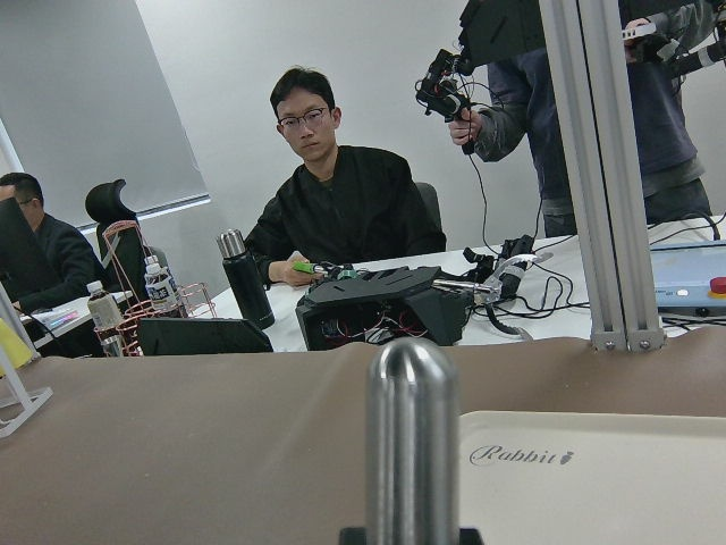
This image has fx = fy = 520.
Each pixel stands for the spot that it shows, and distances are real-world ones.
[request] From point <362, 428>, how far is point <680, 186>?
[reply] Approx. 49.8 inches.
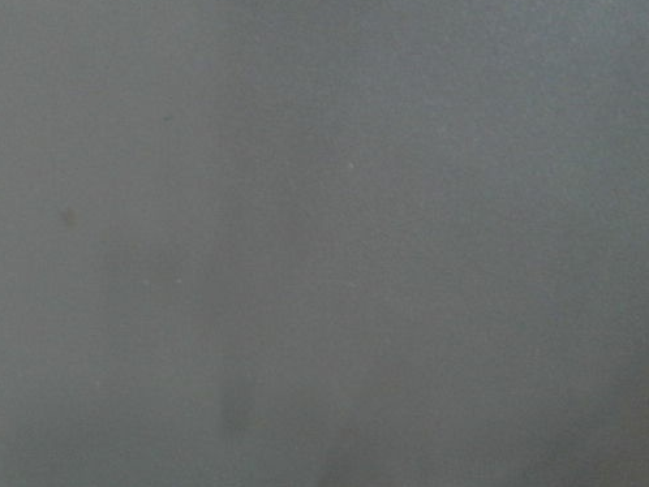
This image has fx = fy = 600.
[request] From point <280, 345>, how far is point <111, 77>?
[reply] Approx. 3.6 inches.
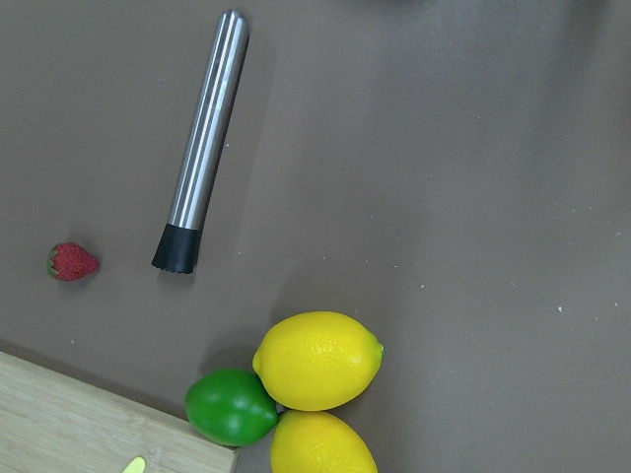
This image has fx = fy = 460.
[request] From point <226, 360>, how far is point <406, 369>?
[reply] Approx. 5.7 inches.
